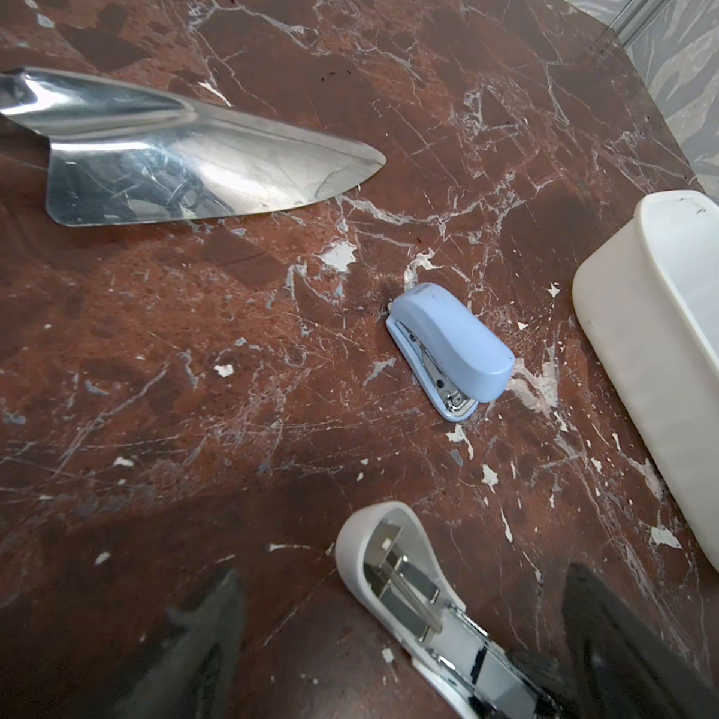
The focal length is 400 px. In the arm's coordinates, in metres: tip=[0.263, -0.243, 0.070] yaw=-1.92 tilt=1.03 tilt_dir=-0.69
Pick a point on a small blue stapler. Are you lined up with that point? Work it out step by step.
Small blue stapler: at (450, 349)
Going straight down, the gripper lands at: (314, 589)
Gap right in the picture ~ 0.041 m
Gap up in the picture ~ 0.083 m
Picture right, in the arm's axes = (cos(yaw), sin(yaw)) = (cos(-1.92), sin(-1.92)) = (-0.342, -0.940)
Picture up, in the arm's axes = (-sin(yaw), cos(yaw)) = (0.940, -0.342)
Move = gap right * picture right + gap up * picture up = 0.041 * (-0.342, -0.940) + 0.083 * (0.940, -0.342) = (0.064, -0.067) m
New position = tip + move = (0.263, -0.243) + (0.064, -0.067) = (0.327, -0.310) m
Length of the move = sqrt(0.064**2 + (-0.067)**2) = 0.093 m
Lined up (within 0.02 m)? 0.093 >= 0.02, so no
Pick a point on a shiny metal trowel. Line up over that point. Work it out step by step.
Shiny metal trowel: at (177, 163)
Going straight down, the gripper lands at: (314, 589)
Gap right in the picture ~ -0.073 m
Gap up in the picture ~ 0.137 m
Picture right, in the arm's axes = (cos(yaw), sin(yaw)) = (cos(-1.92), sin(-1.92)) = (-0.342, -0.940)
Picture up, in the arm's axes = (-sin(yaw), cos(yaw)) = (0.940, -0.342)
Move = gap right * picture right + gap up * picture up = -0.073 * (-0.342, -0.940) + 0.137 * (0.940, -0.342) = (0.154, 0.022) m
New position = tip + move = (0.263, -0.243) + (0.154, 0.022) = (0.417, -0.221) m
Length of the move = sqrt(0.154**2 + 0.022**2) = 0.156 m
Already lined up (within 0.02 m)? 0.156 >= 0.02, so no
